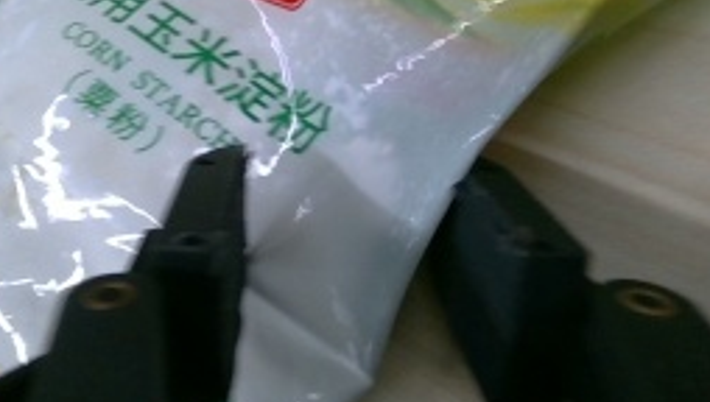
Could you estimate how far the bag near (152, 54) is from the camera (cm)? 10.2 cm
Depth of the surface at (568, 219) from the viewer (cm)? 11.1 cm
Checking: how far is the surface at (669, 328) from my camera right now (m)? 0.067 m
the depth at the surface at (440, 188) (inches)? 3.5 in
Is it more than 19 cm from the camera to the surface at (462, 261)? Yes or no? no
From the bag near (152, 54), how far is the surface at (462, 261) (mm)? 62 mm
